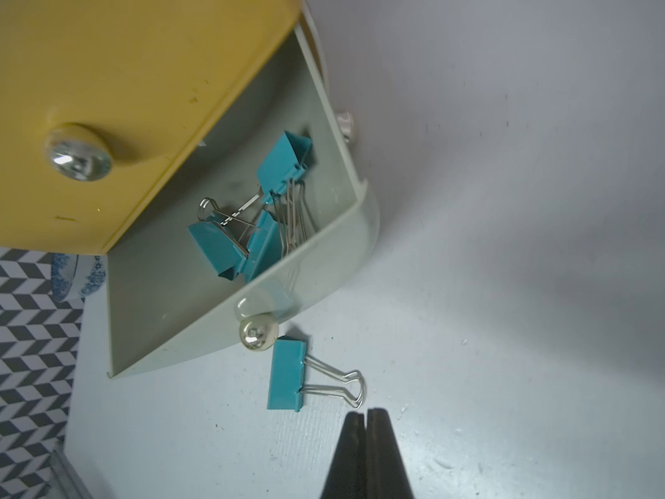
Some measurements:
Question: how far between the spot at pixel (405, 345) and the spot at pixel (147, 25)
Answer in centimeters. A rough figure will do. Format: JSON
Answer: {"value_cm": 18}

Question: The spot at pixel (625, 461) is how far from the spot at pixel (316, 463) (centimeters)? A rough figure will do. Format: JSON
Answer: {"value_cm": 17}

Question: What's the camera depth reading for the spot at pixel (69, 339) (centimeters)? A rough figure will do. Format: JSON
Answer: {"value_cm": 54}

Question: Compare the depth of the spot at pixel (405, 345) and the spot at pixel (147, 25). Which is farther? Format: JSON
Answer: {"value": "spot at pixel (405, 345)"}

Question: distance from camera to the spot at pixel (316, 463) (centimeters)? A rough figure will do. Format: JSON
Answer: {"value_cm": 20}

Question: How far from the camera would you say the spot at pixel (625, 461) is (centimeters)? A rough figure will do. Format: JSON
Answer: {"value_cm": 11}

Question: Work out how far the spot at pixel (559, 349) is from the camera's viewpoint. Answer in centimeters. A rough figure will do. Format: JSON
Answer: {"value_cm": 13}

